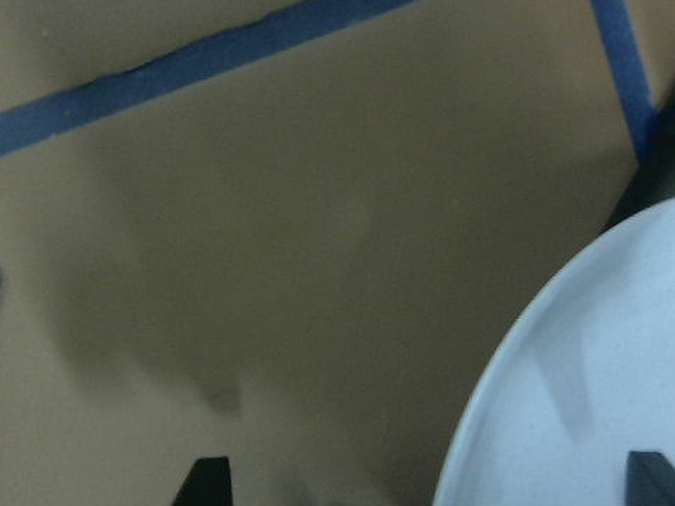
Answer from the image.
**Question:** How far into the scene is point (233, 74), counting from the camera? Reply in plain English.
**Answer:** Roughly 16.7 centimeters from the viewpoint.

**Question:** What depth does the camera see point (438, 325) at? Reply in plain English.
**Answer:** 18.5 centimeters from the camera.

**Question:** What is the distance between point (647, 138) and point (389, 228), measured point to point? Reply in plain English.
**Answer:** That's roughly 8.4 centimeters.

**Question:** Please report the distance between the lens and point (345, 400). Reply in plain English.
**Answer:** The depth is 18.3 centimeters.

